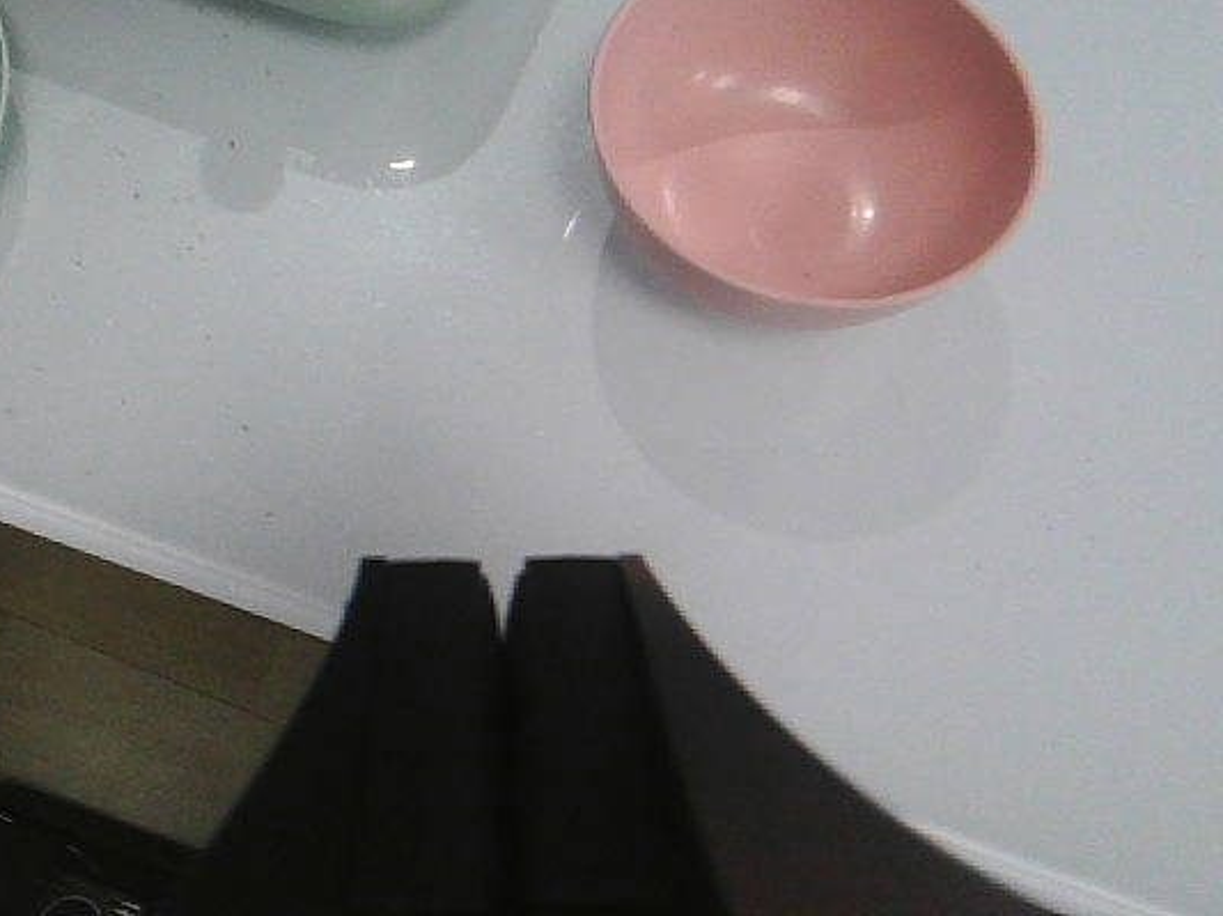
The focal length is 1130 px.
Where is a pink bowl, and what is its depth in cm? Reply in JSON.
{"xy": [813, 122], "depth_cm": 39.2}
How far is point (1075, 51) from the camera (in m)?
0.432
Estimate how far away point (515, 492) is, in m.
0.350
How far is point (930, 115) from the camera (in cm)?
37.3
